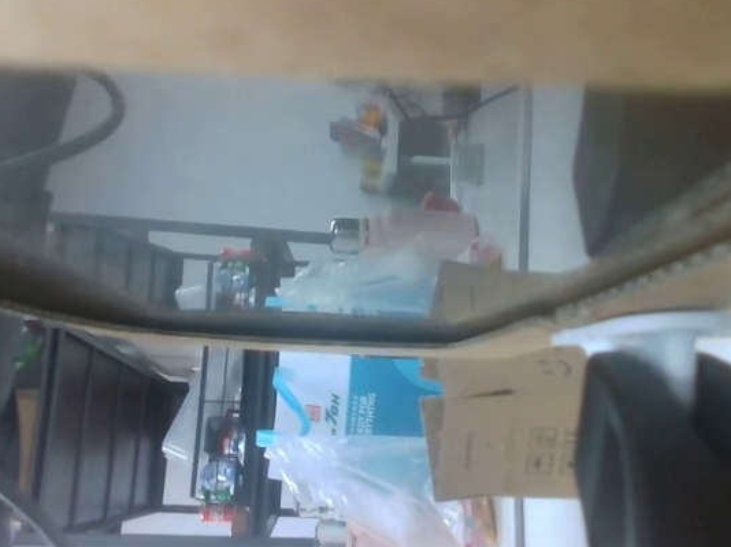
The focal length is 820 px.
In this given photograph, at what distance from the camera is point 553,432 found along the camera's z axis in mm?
529

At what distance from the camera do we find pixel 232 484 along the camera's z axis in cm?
198.7

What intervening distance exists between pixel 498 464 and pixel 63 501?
1985 mm

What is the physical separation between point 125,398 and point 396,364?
1.621m

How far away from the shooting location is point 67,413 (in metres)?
2.311

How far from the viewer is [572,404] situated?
0.524 meters

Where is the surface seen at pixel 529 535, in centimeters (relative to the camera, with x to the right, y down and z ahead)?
(17.0, 27.4, 88.1)

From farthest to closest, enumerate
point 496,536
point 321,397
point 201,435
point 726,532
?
1. point 201,435
2. point 321,397
3. point 496,536
4. point 726,532

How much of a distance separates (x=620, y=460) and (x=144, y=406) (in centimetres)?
293.6

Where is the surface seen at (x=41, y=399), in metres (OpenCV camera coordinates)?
(-0.858, 0.336, 2.184)

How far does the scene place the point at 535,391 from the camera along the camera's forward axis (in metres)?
0.519

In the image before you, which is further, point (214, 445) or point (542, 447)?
point (214, 445)

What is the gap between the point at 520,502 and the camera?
3.037 ft

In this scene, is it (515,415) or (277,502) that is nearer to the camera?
(515,415)

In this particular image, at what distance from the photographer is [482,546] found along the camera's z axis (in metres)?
1.074

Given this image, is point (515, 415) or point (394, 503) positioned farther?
point (394, 503)

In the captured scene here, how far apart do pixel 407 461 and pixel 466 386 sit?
67.7 centimetres

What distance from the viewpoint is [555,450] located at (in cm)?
53.4

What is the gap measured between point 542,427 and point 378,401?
794 mm

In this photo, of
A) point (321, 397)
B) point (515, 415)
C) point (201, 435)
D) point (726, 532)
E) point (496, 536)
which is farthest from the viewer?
point (201, 435)

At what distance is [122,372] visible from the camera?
2.746m

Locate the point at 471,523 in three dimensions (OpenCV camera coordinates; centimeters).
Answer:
(13.6, 32.2, 107.8)

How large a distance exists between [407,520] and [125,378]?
182.4cm
